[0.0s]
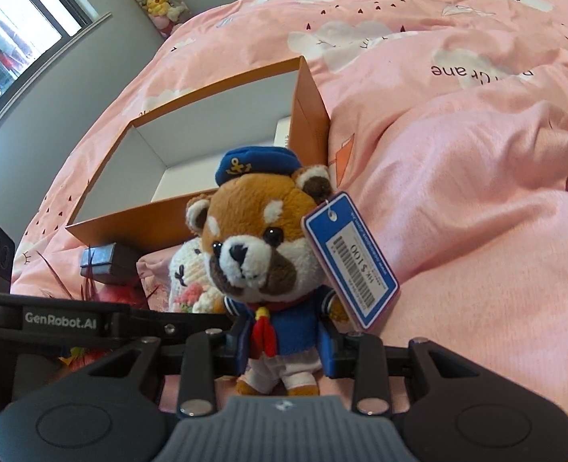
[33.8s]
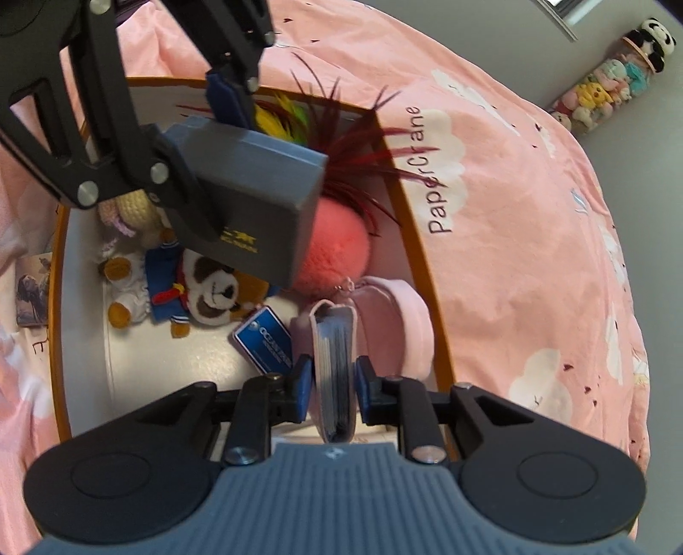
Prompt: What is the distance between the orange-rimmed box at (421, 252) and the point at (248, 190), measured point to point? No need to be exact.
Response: About 127 millimetres.

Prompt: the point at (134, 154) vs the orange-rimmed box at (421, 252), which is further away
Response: The farther one is the orange-rimmed box at (421, 252).

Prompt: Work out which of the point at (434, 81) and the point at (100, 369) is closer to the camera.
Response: Pretty sure it's the point at (100, 369).

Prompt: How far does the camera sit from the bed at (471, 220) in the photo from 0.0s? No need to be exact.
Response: It's roughly 133 millimetres from the lens.

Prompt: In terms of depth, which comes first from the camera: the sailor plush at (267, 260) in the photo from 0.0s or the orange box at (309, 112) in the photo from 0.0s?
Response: The sailor plush, I think.

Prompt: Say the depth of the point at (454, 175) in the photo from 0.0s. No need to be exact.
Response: 144 millimetres.

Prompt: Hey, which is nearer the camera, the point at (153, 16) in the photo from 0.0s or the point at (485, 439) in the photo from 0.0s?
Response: That's the point at (485, 439) in the photo from 0.0s.

